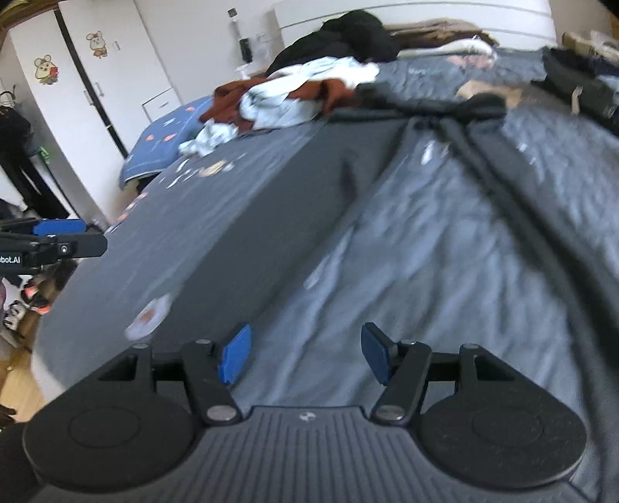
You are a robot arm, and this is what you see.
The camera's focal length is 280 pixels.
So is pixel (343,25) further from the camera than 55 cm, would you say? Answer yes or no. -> Yes.
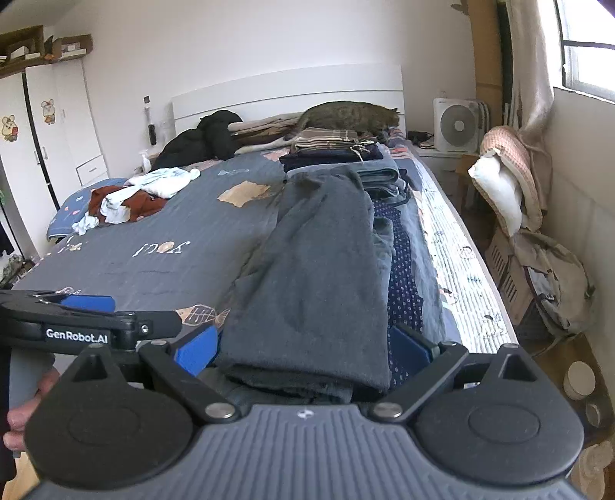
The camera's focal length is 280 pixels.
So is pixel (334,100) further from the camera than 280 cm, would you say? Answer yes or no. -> No.
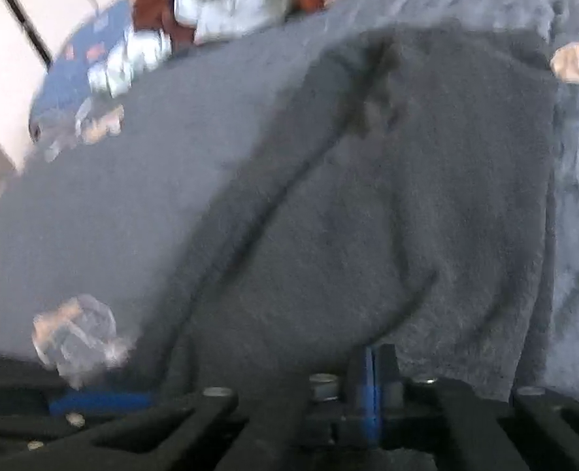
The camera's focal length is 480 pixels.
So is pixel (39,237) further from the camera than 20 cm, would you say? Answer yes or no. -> Yes.
